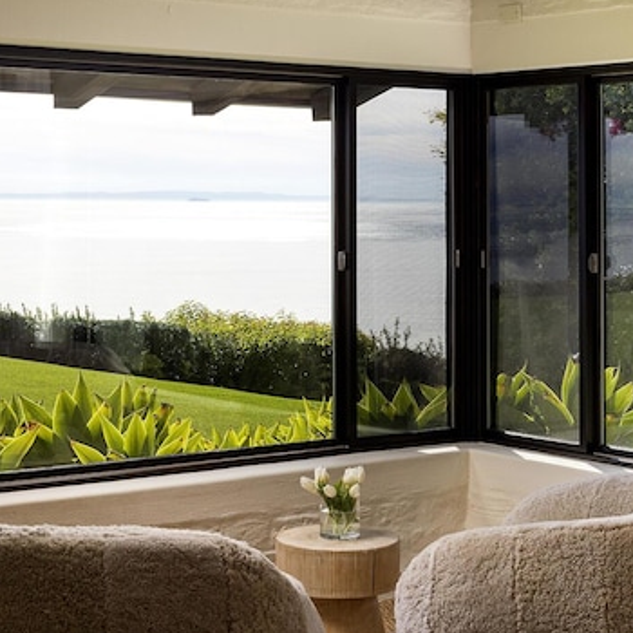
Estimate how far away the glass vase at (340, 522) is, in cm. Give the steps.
Edges: (319, 522), (360, 522)
Actual size ≈ 14.4 cm
Apparent size = 360 - 319 = 41 px
Focal length ≈ 1470 px
Depth = focal length * actual size / apparent size = 1470 * 14.4 / 41 = 516.3 cm
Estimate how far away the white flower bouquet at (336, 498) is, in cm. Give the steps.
Edges: (325, 467), (325, 538)
Actual size ≈ 25.1 cm
Apparent size = 538 - 467 = 71 px
Depth = focal length * actual size / apparent size = 1470 * 25.1 / 71 = 519.7 cm
